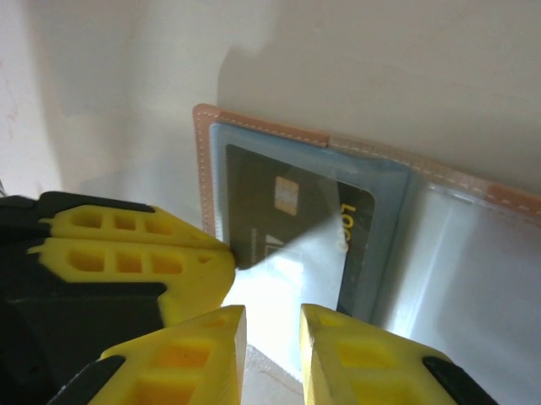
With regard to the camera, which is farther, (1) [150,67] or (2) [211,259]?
(1) [150,67]

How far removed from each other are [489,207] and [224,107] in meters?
0.092

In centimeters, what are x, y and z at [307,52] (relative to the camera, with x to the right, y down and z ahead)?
(1.1, -4.3, 9.6)

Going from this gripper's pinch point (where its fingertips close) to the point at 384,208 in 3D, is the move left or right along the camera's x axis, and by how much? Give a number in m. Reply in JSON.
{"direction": "right", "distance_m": 0.029}

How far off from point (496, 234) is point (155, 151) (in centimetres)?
14.9

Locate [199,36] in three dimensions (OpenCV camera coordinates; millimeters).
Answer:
(-26, -61, 121)

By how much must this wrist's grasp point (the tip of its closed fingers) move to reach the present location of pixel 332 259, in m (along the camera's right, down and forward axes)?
(0.018, -0.016, 0.010)

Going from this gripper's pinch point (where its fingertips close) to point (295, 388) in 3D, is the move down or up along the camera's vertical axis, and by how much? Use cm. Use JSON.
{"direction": "down", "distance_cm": 5.7}

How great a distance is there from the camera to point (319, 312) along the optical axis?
0.274ft

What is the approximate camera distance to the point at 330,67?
9.2 centimetres

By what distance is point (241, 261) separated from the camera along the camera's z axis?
0.451 ft

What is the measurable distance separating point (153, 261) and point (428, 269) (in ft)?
0.276

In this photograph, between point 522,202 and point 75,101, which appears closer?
point 522,202

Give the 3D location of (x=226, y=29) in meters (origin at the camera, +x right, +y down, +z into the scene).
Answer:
(-0.014, -0.059, 0.112)

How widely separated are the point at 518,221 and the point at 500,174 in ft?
0.038

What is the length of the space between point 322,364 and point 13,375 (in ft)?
0.297

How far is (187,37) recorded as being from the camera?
0.412 ft

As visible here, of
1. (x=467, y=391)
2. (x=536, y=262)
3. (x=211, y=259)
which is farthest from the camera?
(x=211, y=259)

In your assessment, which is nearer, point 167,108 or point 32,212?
point 32,212

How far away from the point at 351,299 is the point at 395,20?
7.7 cm

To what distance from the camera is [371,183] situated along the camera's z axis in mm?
86

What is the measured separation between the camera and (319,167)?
0.314 ft

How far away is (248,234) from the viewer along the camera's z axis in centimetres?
12.8

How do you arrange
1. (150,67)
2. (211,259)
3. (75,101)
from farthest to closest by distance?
(75,101)
(150,67)
(211,259)

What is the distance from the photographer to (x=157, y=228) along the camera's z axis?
128mm

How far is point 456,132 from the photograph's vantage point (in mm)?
77

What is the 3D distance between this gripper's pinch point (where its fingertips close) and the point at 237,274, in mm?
51
